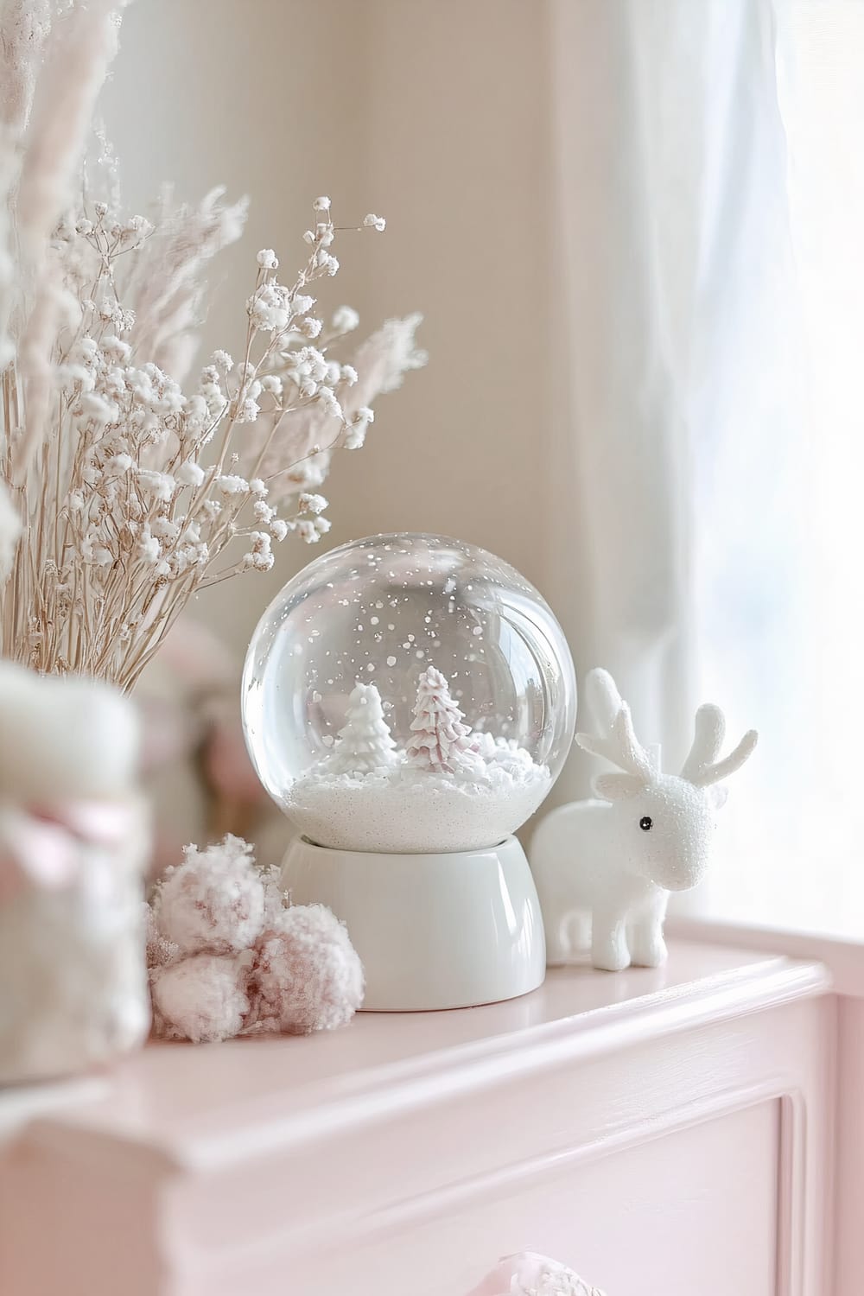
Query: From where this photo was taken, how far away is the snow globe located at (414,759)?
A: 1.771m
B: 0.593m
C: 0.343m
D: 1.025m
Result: B
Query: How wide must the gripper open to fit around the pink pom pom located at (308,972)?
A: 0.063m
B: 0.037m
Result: B
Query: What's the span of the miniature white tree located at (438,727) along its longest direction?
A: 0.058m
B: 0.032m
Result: B
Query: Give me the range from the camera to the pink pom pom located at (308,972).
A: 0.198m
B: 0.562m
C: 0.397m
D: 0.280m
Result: B
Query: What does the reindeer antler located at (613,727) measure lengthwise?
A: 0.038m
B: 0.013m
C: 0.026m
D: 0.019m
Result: A
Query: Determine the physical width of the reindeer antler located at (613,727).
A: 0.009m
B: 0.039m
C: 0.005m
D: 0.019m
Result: D
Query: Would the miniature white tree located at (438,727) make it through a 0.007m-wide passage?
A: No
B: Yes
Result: A
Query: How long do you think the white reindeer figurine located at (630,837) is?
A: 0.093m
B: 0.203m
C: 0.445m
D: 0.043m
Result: A
